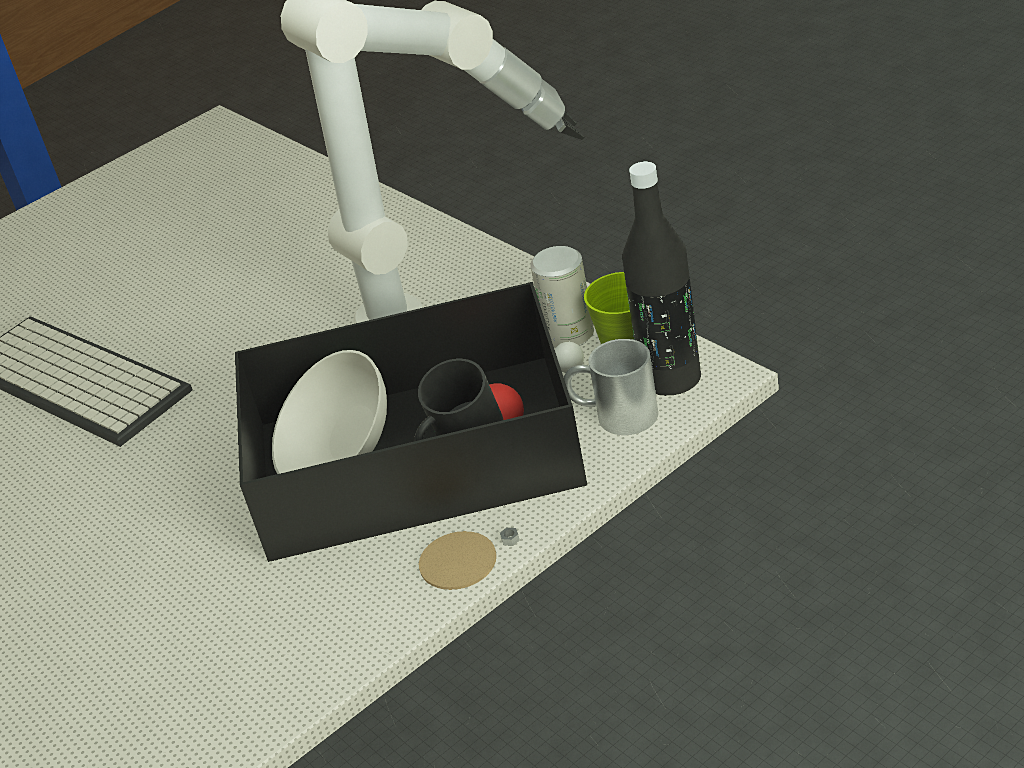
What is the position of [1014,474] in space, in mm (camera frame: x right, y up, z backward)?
(914, -165, -2838)

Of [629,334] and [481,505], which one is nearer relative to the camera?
[481,505]

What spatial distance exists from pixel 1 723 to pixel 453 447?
1.865 feet

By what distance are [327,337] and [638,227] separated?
0.42 m

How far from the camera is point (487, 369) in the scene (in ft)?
6.60

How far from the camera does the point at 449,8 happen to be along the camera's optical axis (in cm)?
203.4

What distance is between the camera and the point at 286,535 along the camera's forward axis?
1.78 metres

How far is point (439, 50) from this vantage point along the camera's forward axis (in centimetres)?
200.9

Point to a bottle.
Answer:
(660,289)

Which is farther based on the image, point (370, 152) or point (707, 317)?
point (707, 317)

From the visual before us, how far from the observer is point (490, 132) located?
4.18 meters

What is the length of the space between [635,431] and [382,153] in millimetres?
2465

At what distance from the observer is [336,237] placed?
2.02 meters

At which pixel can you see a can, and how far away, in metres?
[562,294], 1.969 metres

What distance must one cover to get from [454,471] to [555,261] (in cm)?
34.6

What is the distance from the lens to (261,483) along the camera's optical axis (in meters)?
1.73

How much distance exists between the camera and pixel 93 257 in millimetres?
2417

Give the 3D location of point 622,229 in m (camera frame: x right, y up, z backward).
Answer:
(0.262, 0.366, -3.697)

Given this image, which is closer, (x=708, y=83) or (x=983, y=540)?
(x=983, y=540)
